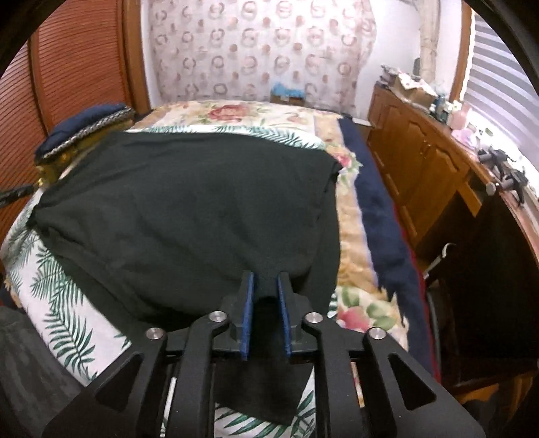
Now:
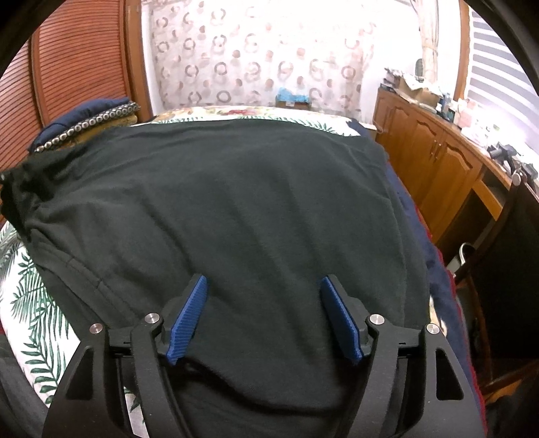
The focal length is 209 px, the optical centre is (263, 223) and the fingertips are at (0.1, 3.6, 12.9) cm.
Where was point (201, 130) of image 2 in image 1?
[186, 141]
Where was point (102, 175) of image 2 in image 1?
[103, 182]
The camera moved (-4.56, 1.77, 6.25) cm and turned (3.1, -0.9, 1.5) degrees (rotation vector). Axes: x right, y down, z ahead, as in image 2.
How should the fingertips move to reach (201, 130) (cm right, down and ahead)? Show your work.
In image 1: (186, 141)
Lens distortion: significant, but it mostly cancels in the depth
Without the rotation = (186, 141) rotated by (-3.1, 0.9, -1.5) degrees = (189, 156)
Parallax in y = 156 - 130 = 26 px
Pixels from centre = 156 - 223 = -67 px
Depth = (focal length * move down - pixels from centre * move ahead) / parallax = (209 * 1.77 - (-67) * 6.25) / 26 = (369.93 - (-418.75)) / 26 = 788.68 / 26 = 30.3 cm
Right of the camera: about -10.0 cm
Down from the camera: about -15.1 cm
Offset = (right, down, depth) - fingertips = (-10.0, -15.1, 30.3) - (0.1, 3.6, 12.9) = (-10.1, -18.7, 17.4) cm
Is that point where the fingertips would close? no
